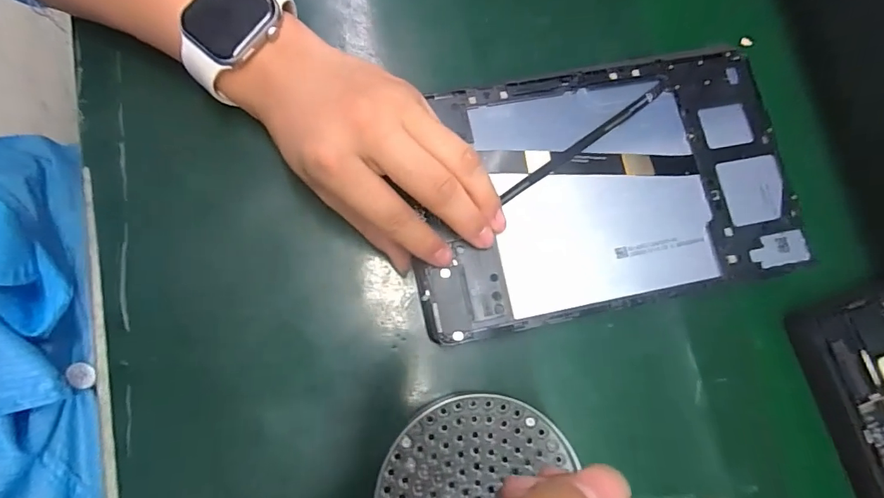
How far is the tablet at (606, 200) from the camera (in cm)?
28.7
